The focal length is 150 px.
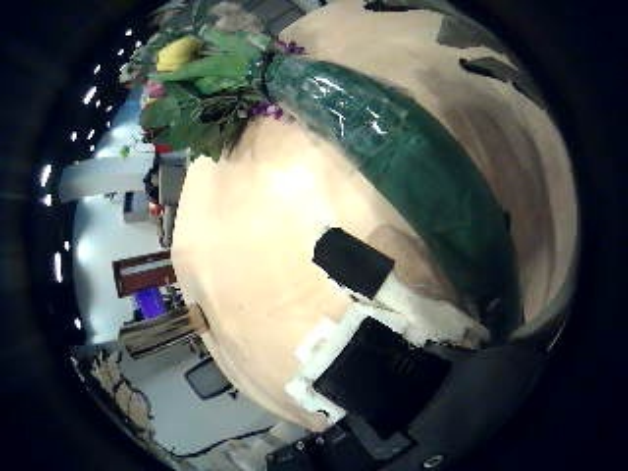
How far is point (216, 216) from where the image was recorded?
7.95 inches

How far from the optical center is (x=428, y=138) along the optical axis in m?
0.035

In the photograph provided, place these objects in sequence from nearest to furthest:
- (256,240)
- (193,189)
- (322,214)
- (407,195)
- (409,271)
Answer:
(407,195) → (409,271) → (322,214) → (256,240) → (193,189)

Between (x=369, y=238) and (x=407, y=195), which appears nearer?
(x=407, y=195)

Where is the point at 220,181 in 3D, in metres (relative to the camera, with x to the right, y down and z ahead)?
(-0.127, -0.073, 0.187)

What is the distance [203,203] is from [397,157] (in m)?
0.295

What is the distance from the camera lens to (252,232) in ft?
0.514

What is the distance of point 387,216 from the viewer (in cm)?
8.5

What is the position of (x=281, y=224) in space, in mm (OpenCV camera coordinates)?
(-25, -7, 132)

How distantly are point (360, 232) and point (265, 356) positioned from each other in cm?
24.2

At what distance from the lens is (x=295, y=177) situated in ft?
0.388

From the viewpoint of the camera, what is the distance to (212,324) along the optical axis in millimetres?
320

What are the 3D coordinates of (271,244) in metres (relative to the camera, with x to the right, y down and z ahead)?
(-0.036, 0.012, 0.142)

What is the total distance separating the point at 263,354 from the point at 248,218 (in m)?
0.214

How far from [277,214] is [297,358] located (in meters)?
0.171

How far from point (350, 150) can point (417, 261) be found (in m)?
0.076

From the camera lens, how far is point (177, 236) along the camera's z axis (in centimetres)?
41.0

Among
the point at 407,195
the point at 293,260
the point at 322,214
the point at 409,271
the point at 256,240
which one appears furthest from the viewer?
the point at 256,240

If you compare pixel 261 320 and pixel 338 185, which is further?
pixel 261 320

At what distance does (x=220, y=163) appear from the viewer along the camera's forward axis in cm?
18.5

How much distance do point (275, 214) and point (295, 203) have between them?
25mm

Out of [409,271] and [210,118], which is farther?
[210,118]

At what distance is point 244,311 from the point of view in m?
0.194
